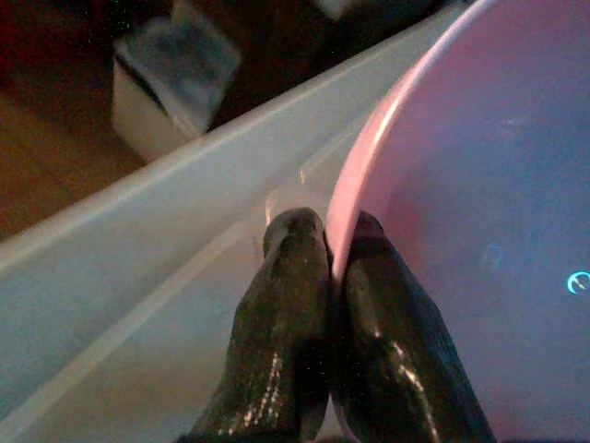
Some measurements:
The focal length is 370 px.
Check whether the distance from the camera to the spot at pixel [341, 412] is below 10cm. Yes
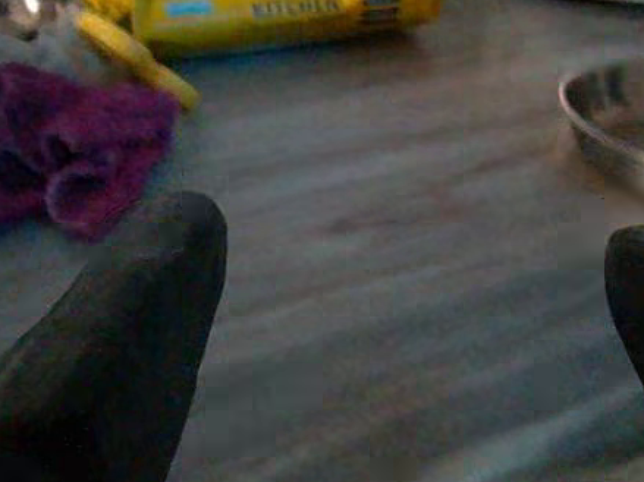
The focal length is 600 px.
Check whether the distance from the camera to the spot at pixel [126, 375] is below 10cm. Yes
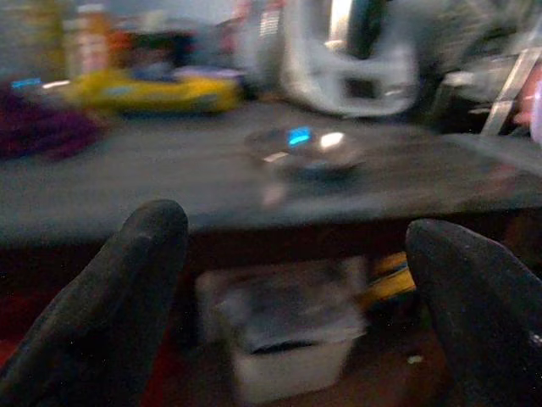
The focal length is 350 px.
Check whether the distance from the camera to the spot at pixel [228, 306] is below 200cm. Yes
